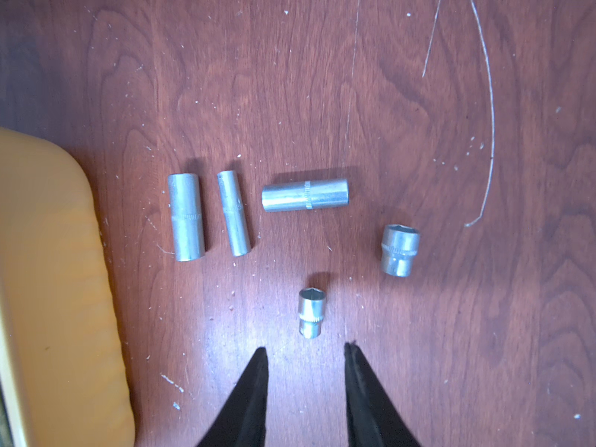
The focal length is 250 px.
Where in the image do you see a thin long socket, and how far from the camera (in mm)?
(233, 212), 148 mm

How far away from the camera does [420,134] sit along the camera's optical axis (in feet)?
0.43

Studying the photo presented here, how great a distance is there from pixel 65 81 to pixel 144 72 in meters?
0.06

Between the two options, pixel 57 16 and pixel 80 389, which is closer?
pixel 80 389

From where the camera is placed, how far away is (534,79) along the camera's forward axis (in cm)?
11.9

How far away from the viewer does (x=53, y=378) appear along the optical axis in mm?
127

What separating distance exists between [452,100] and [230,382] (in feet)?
0.67

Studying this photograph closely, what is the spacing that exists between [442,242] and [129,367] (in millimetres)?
216

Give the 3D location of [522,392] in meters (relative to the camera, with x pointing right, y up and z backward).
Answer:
(0.123, -0.086, -0.131)

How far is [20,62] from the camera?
18.0 cm

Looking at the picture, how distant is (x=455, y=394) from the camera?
13.8 cm

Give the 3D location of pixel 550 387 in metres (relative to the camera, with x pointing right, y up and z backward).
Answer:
(0.136, -0.083, -0.128)

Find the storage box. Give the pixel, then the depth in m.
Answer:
(61, 271), 0.140 m

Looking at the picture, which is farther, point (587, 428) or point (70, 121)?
point (70, 121)

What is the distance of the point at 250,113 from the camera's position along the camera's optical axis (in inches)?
5.93

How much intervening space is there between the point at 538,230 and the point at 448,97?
0.264ft

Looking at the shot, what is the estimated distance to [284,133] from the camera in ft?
0.48

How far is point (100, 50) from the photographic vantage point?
0.17 m

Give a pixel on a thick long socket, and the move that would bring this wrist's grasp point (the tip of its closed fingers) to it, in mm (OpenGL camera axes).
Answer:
[186, 216], offset (-71, 53, -54)

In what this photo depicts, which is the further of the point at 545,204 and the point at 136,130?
the point at 136,130

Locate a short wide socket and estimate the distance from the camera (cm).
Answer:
(399, 250), 12.3 cm

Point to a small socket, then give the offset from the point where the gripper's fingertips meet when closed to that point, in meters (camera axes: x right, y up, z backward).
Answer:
(311, 313), offset (0.001, 0.004, -0.042)

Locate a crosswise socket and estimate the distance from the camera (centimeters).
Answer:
(304, 195), 13.5 centimeters
